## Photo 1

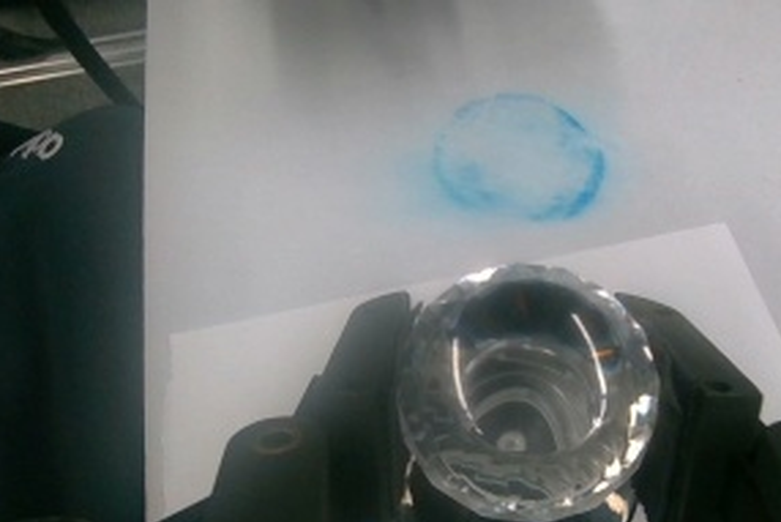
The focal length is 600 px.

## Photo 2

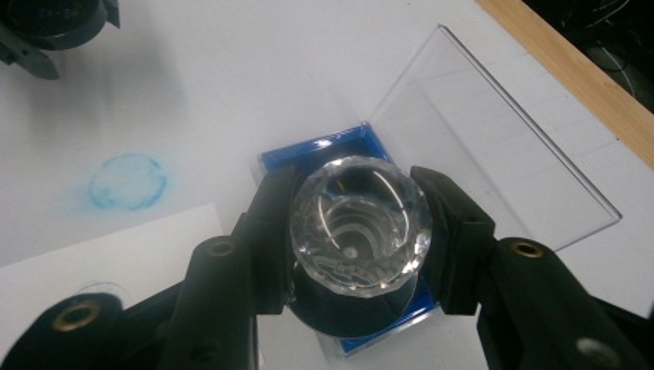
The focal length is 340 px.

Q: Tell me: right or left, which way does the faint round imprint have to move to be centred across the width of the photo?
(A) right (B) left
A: (A)
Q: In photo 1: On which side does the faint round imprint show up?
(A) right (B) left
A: (A)
